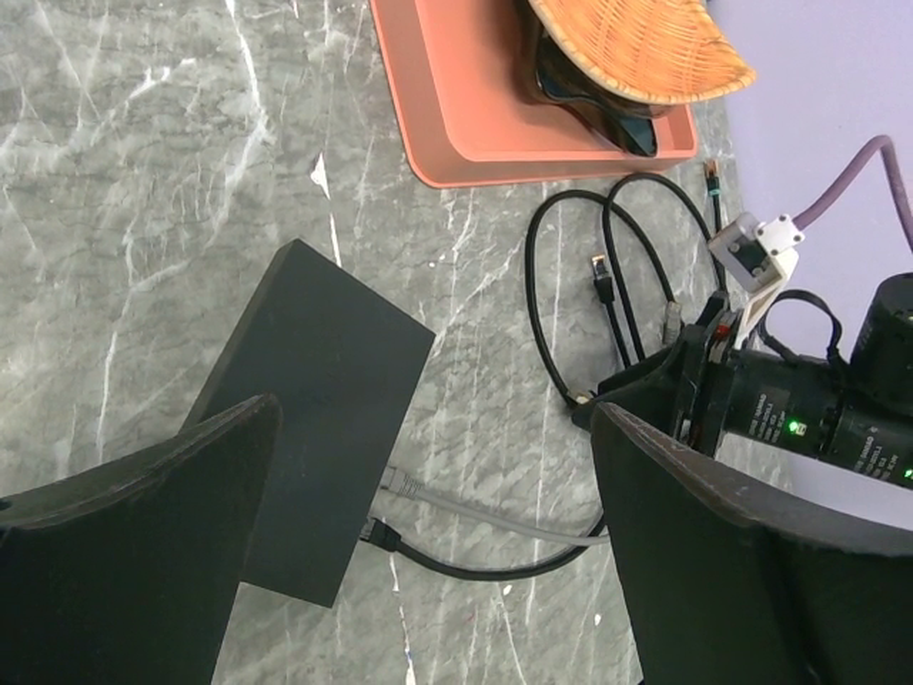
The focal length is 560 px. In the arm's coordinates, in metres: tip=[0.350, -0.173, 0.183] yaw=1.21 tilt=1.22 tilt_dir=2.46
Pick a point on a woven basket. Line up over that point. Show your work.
Woven basket: pixel (651, 50)
Spot straight below the gripper: (225, 436)
Error right in the picture ≈ 0.276 m
Error up in the picture ≈ 0.319 m
Picture right, in the arm's axes = (cos(yaw), sin(yaw)) = (cos(1.21), sin(1.21)) = (0.353, 0.936)
Picture up, in the arm's axes = (-sin(yaw), cos(yaw)) = (-0.936, 0.353)
Move = error right × picture right + error up × picture up = 0.276 × (0.353, 0.936) + 0.319 × (-0.936, 0.353) = (-0.201, 0.371) m
Target = tip + move = (0.350, -0.173) + (-0.201, 0.371) = (0.149, 0.198) m
Length of the move = √((-0.201)² + 0.371²) = 0.422 m
Lined up already (within 0.02 m)? 0.422 ≥ 0.02, so no
